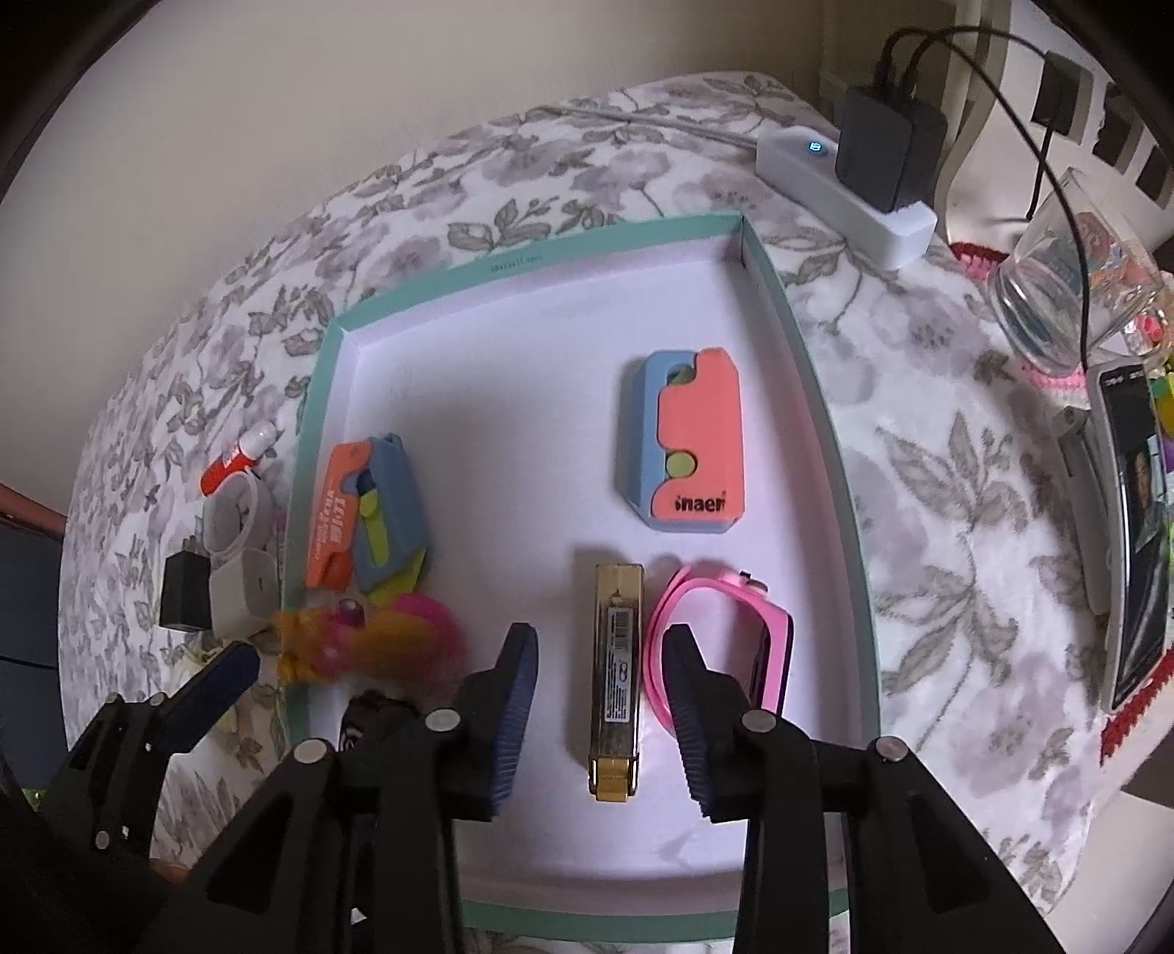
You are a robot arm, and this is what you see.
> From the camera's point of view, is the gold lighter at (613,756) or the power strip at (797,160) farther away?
the power strip
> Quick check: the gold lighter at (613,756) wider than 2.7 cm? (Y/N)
N
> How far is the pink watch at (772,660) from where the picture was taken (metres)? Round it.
~0.13 m
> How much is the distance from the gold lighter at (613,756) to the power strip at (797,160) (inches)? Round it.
~12 in
